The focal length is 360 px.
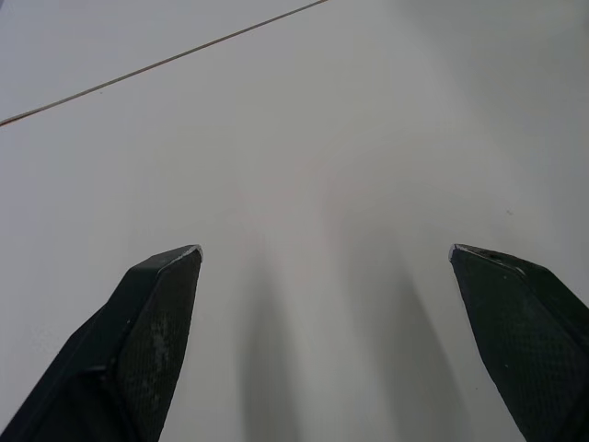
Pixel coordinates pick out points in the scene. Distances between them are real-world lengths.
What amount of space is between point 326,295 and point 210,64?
0.15 metres

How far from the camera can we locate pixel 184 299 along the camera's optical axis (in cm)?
8.5

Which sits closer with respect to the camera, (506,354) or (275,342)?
(506,354)

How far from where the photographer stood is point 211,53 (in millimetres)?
216

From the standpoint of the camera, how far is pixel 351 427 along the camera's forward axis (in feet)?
0.36

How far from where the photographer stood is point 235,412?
11.7 cm

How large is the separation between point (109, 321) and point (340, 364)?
8.1cm

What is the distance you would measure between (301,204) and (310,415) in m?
0.08

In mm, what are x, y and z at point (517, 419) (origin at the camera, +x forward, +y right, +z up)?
(71, 44, -39)

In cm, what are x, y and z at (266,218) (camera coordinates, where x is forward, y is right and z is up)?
(15.2, -1.3, 0.1)

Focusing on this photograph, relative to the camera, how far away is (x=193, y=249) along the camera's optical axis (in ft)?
0.32

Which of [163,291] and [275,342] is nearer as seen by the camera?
[163,291]

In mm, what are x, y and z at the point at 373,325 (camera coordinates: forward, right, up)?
(125, 27, -36)

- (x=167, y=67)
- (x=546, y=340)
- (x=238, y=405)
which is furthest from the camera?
(x=167, y=67)

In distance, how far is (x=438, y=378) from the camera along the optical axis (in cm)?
11.3

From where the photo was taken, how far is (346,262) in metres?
0.14

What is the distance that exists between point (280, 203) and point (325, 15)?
132 mm

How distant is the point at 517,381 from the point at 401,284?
0.197 ft

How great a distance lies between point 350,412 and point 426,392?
0.081 ft

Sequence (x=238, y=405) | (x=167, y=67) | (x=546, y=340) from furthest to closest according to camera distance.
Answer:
(x=167, y=67), (x=238, y=405), (x=546, y=340)

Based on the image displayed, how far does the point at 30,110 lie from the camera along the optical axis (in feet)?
0.71

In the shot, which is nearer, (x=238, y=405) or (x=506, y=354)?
(x=506, y=354)

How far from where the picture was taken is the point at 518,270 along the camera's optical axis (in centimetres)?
7.4
